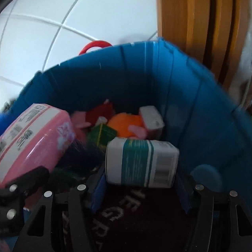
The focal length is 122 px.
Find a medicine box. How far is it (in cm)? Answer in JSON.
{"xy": [141, 162], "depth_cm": 9.5}
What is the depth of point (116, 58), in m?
0.305
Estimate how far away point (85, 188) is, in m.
0.070
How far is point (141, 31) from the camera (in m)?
0.430
